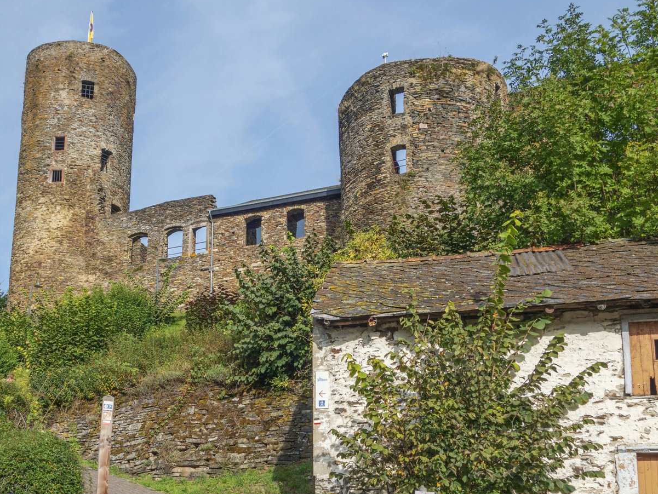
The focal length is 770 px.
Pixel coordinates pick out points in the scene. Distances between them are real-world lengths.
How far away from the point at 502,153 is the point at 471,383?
9.77 metres

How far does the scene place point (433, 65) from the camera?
1002 inches

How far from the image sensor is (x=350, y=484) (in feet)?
35.4

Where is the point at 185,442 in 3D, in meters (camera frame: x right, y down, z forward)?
(-2.86, 3.90, 15.48)

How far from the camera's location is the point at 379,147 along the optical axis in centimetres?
2496

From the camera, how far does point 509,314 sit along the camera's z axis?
417 inches

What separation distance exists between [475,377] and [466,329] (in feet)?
2.50

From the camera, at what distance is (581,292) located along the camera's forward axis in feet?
35.2

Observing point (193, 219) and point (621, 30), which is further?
point (193, 219)

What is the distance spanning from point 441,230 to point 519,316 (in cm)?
909

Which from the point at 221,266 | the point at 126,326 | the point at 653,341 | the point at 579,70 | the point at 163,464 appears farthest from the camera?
the point at 221,266

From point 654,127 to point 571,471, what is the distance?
8849 mm

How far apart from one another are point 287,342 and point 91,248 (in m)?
19.0

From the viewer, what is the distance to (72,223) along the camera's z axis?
108ft

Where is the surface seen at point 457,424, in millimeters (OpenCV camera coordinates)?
(1560, 2163, 9427)

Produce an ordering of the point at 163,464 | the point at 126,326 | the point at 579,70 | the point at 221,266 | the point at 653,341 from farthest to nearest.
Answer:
the point at 221,266 → the point at 126,326 → the point at 579,70 → the point at 163,464 → the point at 653,341

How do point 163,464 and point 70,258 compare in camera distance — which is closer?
point 163,464

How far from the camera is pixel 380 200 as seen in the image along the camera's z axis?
24.3 meters

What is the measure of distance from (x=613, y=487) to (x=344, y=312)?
4234 mm

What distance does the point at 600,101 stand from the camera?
17060 millimetres

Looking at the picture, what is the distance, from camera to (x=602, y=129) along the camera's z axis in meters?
16.8

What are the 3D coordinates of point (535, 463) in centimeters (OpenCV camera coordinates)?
(252, 264, 943)
